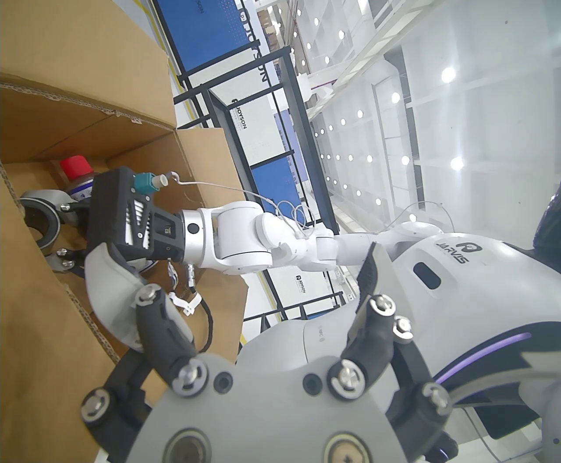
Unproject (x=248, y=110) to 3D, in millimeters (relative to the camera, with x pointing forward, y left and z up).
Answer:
(2799, 270, 1680)

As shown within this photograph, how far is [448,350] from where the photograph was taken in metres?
0.274

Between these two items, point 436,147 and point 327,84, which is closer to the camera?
point 436,147

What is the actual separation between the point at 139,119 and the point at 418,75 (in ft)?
19.679

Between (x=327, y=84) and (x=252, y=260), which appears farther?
(x=327, y=84)

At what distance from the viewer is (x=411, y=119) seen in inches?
180.17

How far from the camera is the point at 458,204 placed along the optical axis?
4.394 meters

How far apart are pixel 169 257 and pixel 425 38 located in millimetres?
6198

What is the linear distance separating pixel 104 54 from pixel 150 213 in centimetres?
18.8

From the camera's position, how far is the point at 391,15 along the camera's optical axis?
3656mm

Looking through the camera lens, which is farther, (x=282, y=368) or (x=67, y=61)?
(x=282, y=368)

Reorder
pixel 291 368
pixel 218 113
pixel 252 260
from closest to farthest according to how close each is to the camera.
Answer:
pixel 252 260 < pixel 291 368 < pixel 218 113

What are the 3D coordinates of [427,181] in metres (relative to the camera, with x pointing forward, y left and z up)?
(4.798, -3.742, 1.257)

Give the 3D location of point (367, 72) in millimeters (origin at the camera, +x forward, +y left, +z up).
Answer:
(5010, -2474, 4050)

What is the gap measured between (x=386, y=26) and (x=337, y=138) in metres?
3.035

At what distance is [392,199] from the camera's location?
5.733 meters

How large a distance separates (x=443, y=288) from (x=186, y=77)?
3350 millimetres

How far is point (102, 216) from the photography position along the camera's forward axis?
141 millimetres

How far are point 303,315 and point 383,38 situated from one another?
5538 millimetres

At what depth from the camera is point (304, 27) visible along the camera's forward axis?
16.353 ft

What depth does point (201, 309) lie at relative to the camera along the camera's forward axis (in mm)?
292

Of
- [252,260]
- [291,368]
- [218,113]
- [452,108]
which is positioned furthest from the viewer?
[452,108]

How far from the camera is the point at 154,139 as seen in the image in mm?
364
